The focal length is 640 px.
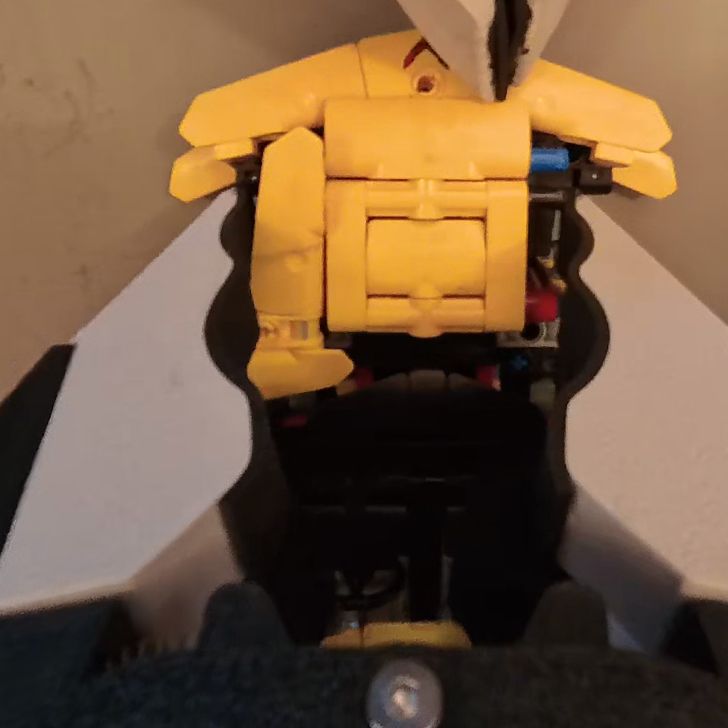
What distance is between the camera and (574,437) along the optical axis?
0.252ft

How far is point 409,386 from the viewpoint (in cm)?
14.3

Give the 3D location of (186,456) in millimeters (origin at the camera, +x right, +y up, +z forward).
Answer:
(-20, -10, 79)

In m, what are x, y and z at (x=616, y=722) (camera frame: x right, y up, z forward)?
(0.019, -0.026, 0.052)

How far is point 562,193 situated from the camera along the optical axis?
122 mm

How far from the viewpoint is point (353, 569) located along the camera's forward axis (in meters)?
0.155

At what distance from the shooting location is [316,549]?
0.155 m

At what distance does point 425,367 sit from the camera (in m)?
0.142

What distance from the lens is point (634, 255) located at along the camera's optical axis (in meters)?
0.103

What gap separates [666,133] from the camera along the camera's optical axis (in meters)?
0.121

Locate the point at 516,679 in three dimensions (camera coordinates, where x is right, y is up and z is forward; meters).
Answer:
(0.012, -0.024, 0.055)

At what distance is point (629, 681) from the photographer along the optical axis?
0.176 feet
